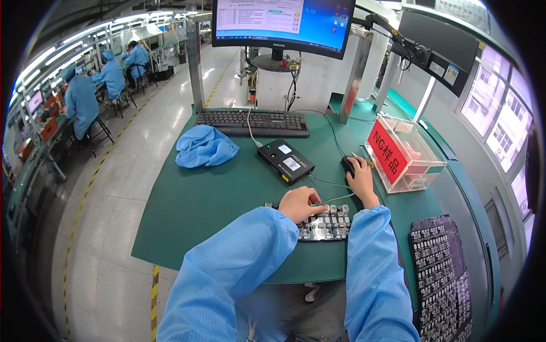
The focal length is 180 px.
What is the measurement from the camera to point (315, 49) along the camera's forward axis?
44.7cm

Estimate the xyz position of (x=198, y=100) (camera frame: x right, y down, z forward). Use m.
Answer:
(-0.298, -0.280, 0.633)

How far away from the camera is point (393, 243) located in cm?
30.4

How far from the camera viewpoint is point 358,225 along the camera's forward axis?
373 millimetres

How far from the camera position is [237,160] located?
0.53 metres

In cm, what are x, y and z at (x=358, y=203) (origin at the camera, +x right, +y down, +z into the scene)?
(24.4, 9.4, 44.7)

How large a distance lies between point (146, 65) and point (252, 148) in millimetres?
2817

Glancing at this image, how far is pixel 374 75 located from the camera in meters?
0.76

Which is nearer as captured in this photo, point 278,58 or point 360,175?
point 360,175

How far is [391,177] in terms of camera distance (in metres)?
0.49

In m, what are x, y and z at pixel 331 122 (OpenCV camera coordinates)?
(0.260, -0.202, 0.709)

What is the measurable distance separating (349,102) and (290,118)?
26.5 centimetres

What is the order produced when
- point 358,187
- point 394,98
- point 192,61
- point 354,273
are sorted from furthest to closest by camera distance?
1. point 394,98
2. point 192,61
3. point 358,187
4. point 354,273

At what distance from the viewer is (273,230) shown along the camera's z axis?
0.34 meters

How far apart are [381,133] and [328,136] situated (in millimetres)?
207

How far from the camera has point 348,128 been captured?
706 mm

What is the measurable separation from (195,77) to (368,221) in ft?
2.43

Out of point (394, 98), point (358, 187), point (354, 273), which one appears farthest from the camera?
point (394, 98)

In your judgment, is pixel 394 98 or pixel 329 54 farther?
pixel 394 98

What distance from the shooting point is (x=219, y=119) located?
62.7cm

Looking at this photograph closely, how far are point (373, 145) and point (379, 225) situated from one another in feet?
1.20

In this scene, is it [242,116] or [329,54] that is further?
[242,116]

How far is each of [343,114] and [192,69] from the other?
0.64 metres
